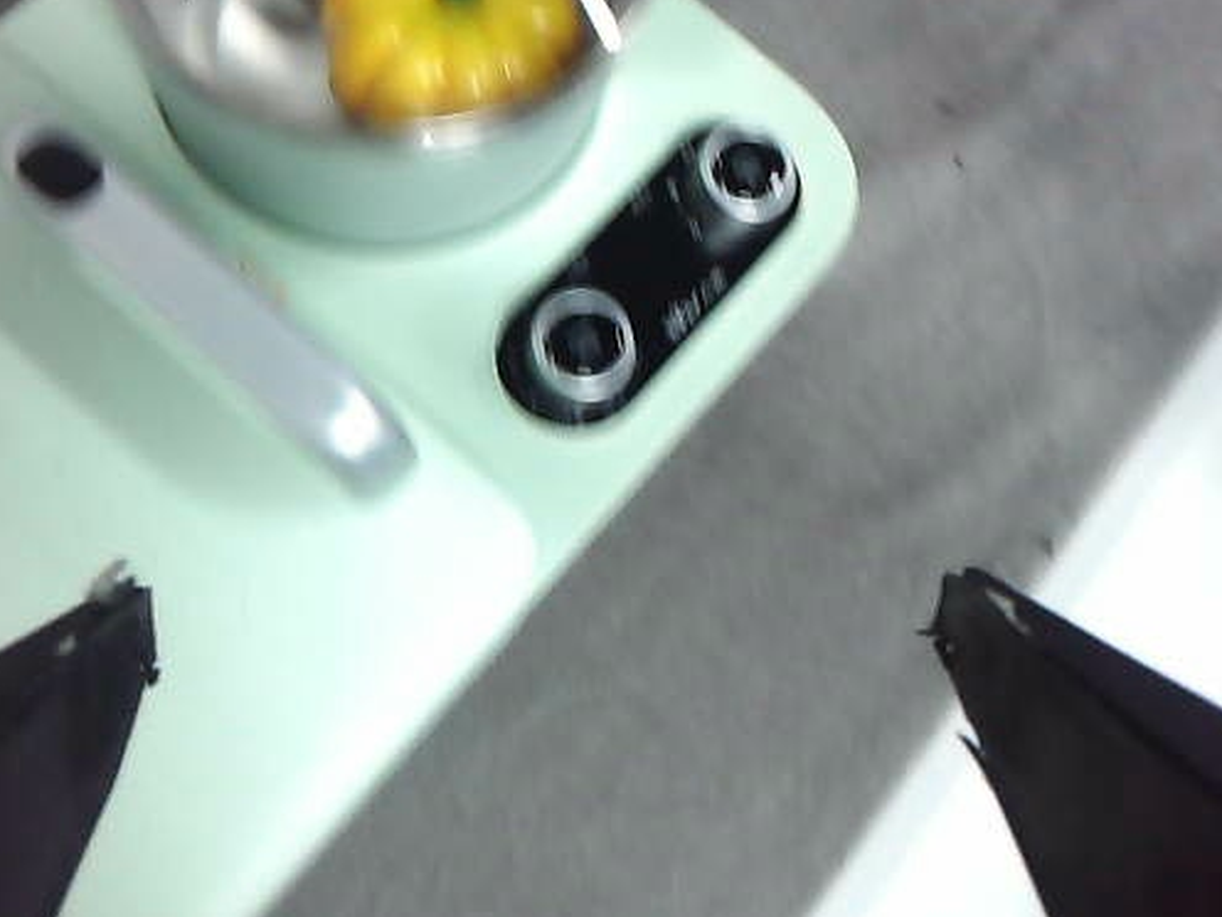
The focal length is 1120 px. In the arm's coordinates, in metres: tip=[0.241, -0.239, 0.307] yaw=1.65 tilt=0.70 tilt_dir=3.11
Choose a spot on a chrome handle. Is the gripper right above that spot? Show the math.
Chrome handle: at (225, 329)
Where the gripper would land: (484, 697)
Error right in the image ≈ -0.072 m
Error up in the image ≈ 0.085 m
Image right, in the arm's axes = (cos(yaw), sin(yaw)) = (cos(1.65), sin(1.65)) = (-0.079, 0.997)
Image up, in the arm's axes = (-sin(yaw), cos(yaw)) = (-0.997, -0.079)
Move = error right × image right + error up × image up = -0.072 × (-0.079, 0.997) + 0.085 × (-0.997, -0.079) = (-0.079, -0.078) m
Goal = tip + move = (0.241, -0.239) + (-0.079, -0.078) = (0.162, -0.317) m
Distance to move = √((-0.079)² + (-0.078)²) = 0.111 m
Lined up (within 0.02 m)? 0.111 ≥ 0.02, so no
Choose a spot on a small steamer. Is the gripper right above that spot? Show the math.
Small steamer: at (358, 154)
Where the gripper would land: (484, 697)
Error right in the image ≈ -0.039 m
Error up in the image ≈ 0.127 m
Image right, in the arm's axes = (cos(yaw), sin(yaw)) = (cos(1.65), sin(1.65)) = (-0.079, 0.997)
Image up, in the arm's axes = (-sin(yaw), cos(yaw)) = (-0.997, -0.079)
Move = error right × image right + error up × image up = -0.039 × (-0.079, 0.997) + 0.127 × (-0.997, -0.079) = (-0.124, -0.049) m
Goal = tip + move = (0.241, -0.239) + (-0.124, -0.049) = (0.117, -0.288) m
Distance to move = √((-0.124)² + (-0.049)²) = 0.133 m
Lined up (within 0.02 m)? 0.133 ≥ 0.02, so no
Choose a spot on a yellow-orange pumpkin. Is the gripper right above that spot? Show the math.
Yellow-orange pumpkin: at (452, 8)
Where the gripper would land: (484, 697)
Error right in the image ≈ -0.016 m
Error up in the image ≈ 0.187 m
Image right, in the arm's axes = (cos(yaw), sin(yaw)) = (cos(1.65), sin(1.65)) = (-0.079, 0.997)
Image up, in the arm's axes = (-sin(yaw), cos(yaw)) = (-0.997, -0.079)
Move = error right × image right + error up × image up = -0.016 × (-0.079, 0.997) + 0.187 × (-0.997, -0.079) = (-0.185, -0.031) m
Goal = tip + move = (0.241, -0.239) + (-0.185, -0.031) = (0.056, -0.270) m
Distance to move = √((-0.185)² + (-0.031)²) = 0.188 m
Lined up (within 0.02 m)? 0.188 ≥ 0.02, so no
